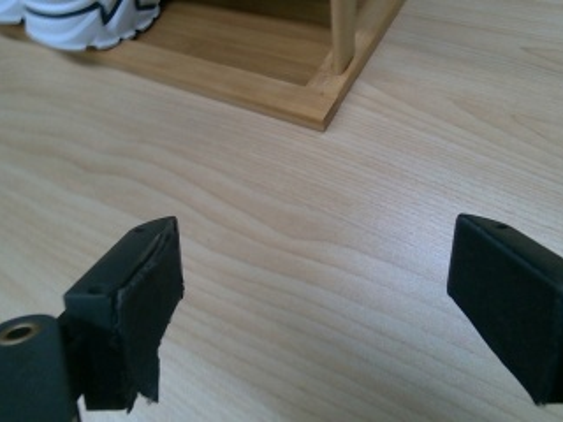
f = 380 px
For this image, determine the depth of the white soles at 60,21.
roughly 25.0cm
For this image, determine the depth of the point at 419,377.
roughly 14.6cm
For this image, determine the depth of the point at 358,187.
roughly 19.3cm
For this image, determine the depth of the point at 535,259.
roughly 7.3cm
